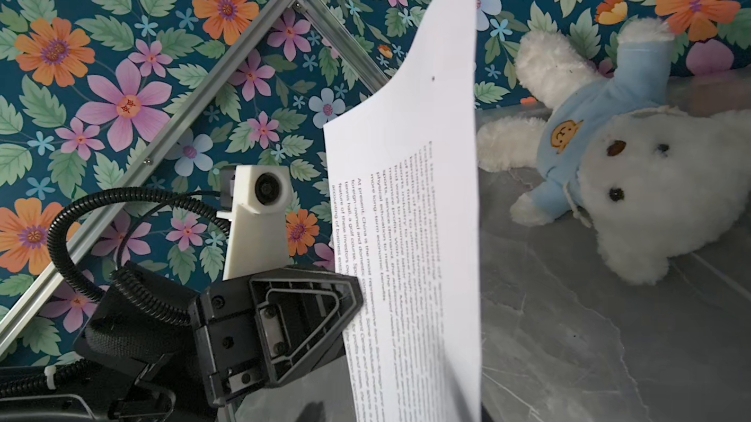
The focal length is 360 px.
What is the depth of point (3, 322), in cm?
56.4
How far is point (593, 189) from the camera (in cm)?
32.5
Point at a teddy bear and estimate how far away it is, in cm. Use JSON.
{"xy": [660, 171], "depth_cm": 27.9}
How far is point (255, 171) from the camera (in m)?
0.235
